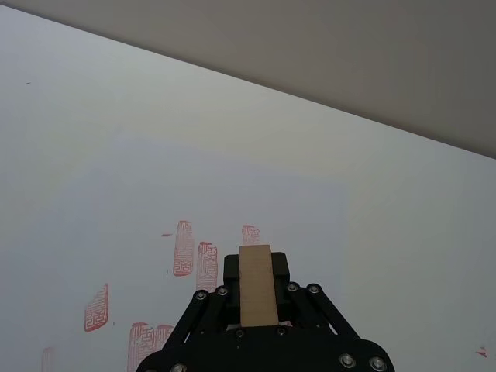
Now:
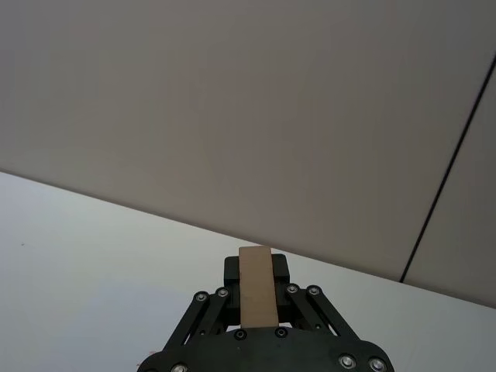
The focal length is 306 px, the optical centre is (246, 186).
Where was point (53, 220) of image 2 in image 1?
[59, 45]
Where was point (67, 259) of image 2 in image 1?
[77, 90]
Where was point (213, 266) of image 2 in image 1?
[275, 114]
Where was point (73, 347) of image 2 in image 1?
[85, 193]
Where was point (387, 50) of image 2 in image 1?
out of view
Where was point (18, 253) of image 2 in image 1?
[15, 79]
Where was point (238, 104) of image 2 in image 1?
out of view
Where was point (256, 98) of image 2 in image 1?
out of view
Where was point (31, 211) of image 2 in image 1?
[31, 33]
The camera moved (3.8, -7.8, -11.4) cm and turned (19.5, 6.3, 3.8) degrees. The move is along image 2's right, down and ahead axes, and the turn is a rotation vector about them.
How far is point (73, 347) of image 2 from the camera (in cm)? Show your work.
In image 1: (85, 193)
Lens distortion: small
Corrected for the turn = (85, 193) rotated by (-19.5, -6.3, -3.8) degrees = (28, 321)
Shift in x = 28 − 73 = -45 px
Pixels from centre = 28 − 246 = -218 px
Depth = (focal length × move right − pixels from centre × move ahead) / shift = (306 × 3.8 − (-218) × (-11.4)) / (-45) = (1162.8 − 2485.2) / (-45) = -1322.4 / (-45) = 29.4 cm
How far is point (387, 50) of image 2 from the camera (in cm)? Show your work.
In image 1: out of view, so can't triangulate
Depth by eye ≈ 31.5 cm
